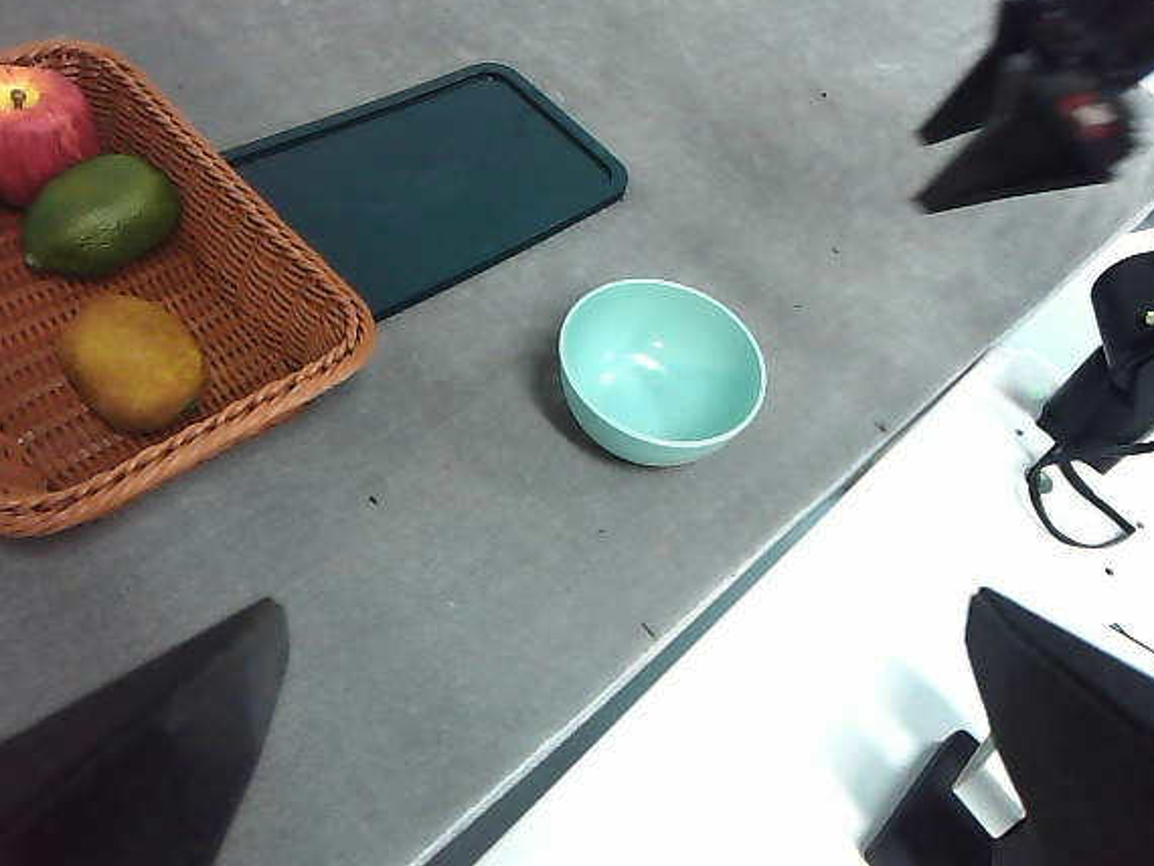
(1) Does moving the yellowish fruit @ (132,363) to the image centre require increasing its x-coordinate?
(A) no
(B) yes
Solution: B
(2) If this photo were printed across a two-page spread, which page would the wicker basket @ (274,298) be on, left or right?
(A) left
(B) right
Solution: A
